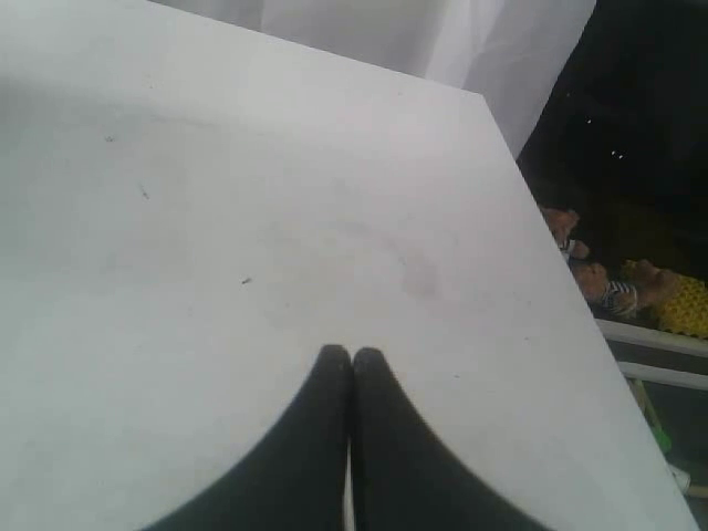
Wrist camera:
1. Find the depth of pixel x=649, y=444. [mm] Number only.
334
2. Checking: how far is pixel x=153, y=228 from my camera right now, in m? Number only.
0.358
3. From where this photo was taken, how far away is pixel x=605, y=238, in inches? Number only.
70.0
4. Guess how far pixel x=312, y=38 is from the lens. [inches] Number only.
29.2
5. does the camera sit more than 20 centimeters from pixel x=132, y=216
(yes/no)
Yes.
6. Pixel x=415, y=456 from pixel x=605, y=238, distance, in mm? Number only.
1885
